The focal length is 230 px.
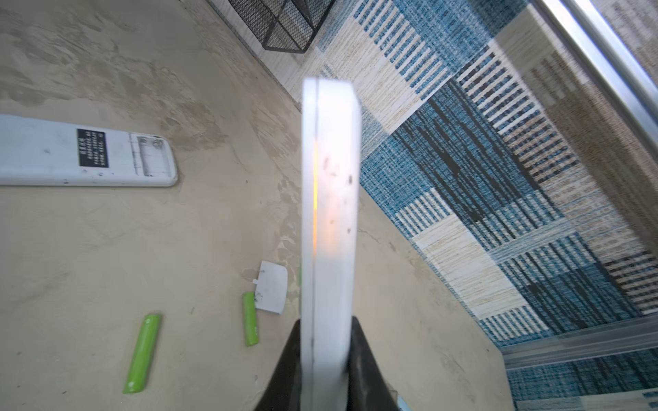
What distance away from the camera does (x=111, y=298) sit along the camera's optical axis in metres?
0.17

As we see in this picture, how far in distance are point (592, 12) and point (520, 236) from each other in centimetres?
35.0

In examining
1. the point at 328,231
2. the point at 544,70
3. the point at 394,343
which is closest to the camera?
the point at 328,231

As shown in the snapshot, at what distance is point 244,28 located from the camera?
52.5 centimetres

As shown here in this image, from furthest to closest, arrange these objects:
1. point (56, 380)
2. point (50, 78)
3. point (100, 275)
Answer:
point (50, 78), point (100, 275), point (56, 380)

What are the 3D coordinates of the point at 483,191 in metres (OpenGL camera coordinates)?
(0.322, 0.021, -0.472)

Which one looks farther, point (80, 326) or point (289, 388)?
point (80, 326)

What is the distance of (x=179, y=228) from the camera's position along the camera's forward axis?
0.22 meters

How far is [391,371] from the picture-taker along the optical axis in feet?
0.99

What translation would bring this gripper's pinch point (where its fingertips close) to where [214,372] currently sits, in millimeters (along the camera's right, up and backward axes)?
(-86, -76, -89)

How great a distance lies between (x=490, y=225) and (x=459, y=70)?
29.8 centimetres

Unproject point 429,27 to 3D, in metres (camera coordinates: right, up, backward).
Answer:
(0.185, 0.290, -0.409)

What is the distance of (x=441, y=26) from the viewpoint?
0.40m

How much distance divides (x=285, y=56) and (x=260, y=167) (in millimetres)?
315

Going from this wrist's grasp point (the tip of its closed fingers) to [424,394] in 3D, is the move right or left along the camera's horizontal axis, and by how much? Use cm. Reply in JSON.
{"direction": "right", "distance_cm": 13.7}

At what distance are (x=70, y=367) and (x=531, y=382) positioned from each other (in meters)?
0.76

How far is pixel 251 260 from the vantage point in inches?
9.99

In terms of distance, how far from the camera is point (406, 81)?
0.45 m

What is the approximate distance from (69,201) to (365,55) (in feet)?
1.58

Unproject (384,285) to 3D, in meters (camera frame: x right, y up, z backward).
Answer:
(0.099, -0.129, -0.387)

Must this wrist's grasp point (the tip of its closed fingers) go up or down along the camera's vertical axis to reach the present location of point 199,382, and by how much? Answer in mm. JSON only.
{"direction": "down", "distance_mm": 76}

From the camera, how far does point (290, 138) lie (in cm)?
42.9

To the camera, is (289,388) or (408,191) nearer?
(289,388)

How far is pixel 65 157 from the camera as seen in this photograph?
6.98 inches

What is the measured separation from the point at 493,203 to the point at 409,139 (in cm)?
21.1

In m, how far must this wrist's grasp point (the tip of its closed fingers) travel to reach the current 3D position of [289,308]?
0.17

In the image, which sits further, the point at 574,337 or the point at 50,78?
the point at 574,337
